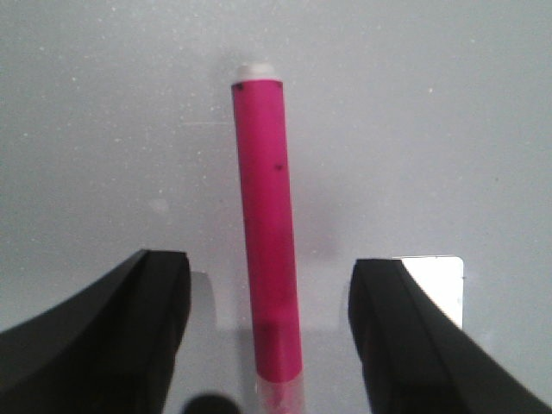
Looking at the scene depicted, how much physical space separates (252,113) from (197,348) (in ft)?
0.27

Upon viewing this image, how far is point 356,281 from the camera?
0.11 metres

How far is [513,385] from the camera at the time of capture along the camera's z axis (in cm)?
6.8

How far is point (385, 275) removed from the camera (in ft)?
0.34

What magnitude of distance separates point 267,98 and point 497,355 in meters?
0.12

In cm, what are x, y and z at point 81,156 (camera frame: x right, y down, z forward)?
(-6.3, -1.0, 13.7)

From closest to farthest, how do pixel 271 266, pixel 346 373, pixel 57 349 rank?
1. pixel 57 349
2. pixel 271 266
3. pixel 346 373

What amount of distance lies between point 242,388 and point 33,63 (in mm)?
127

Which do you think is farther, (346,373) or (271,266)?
(346,373)

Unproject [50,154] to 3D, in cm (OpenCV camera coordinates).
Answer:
(-7.2, -1.1, 13.6)

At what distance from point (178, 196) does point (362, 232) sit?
0.209ft

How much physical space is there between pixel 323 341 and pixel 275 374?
0.077 ft

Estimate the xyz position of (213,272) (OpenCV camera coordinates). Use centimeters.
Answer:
(-2.1, 2.9, 14.3)

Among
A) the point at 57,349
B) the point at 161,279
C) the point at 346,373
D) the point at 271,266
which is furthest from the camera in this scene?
the point at 346,373

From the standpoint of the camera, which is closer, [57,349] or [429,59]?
[57,349]

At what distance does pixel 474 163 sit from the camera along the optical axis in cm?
14.6

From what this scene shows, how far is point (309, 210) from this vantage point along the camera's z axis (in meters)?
0.14

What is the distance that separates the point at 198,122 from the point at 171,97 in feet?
0.04

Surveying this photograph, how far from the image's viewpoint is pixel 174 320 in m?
0.10

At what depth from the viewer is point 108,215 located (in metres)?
0.14

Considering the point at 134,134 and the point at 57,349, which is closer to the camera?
the point at 57,349

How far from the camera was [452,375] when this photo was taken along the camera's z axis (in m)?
0.07

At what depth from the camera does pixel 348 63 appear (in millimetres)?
140
